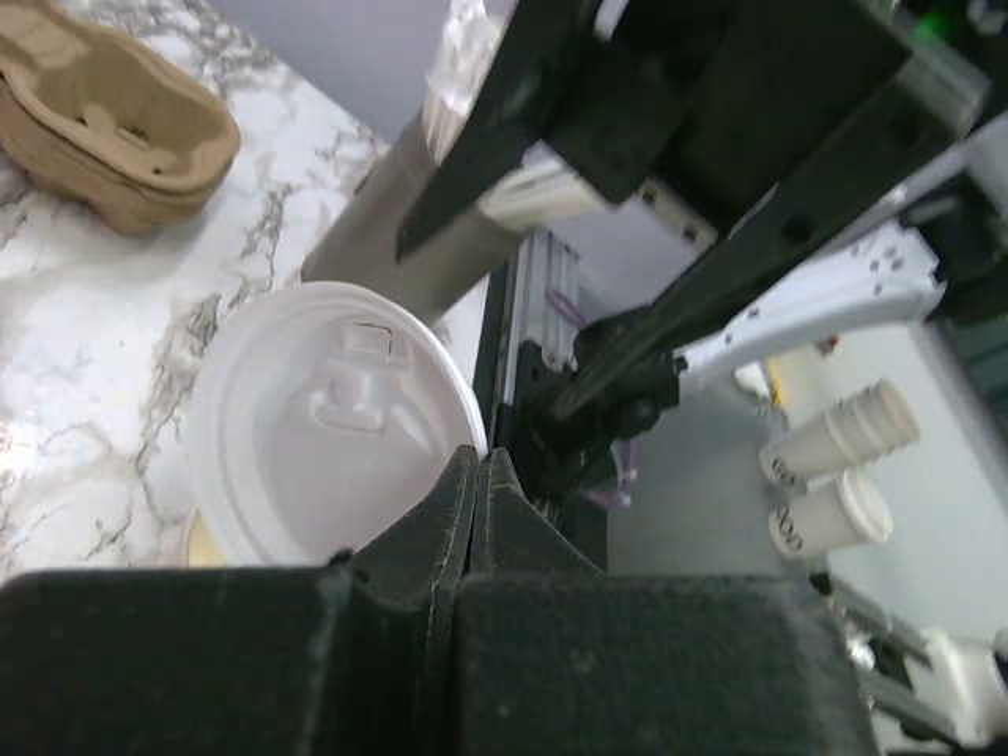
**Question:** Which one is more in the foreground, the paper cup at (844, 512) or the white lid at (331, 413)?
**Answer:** white lid

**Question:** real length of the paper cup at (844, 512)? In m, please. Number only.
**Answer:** 0.132

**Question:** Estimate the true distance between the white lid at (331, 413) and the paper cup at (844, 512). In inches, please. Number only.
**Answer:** 27.8

